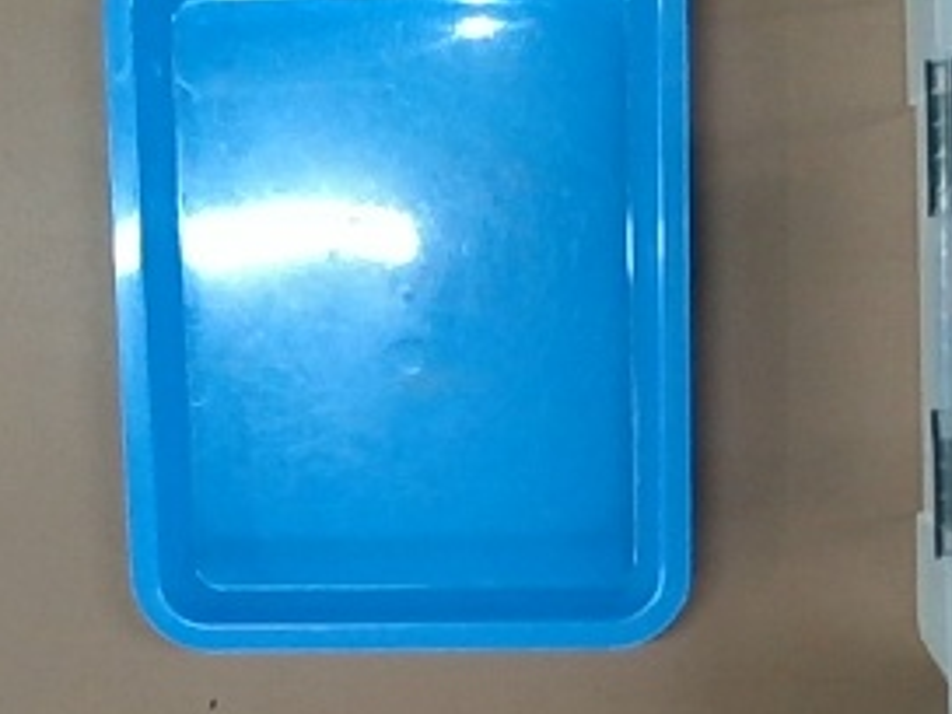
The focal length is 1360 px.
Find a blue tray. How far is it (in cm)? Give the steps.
Location: (404, 138)
Endpoints: (118, 294), (688, 277)
Apparent size = √((688 - 118)² + (294 - 277)²) = 570 px
Real size ≈ 26.5 cm
Distance from the camera = focal length × real size / apparent size = 1360 × 26.5 / 570 = 63.2 cm
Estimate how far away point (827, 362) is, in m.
0.65
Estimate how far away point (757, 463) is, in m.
0.66
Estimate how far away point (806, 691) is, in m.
0.67
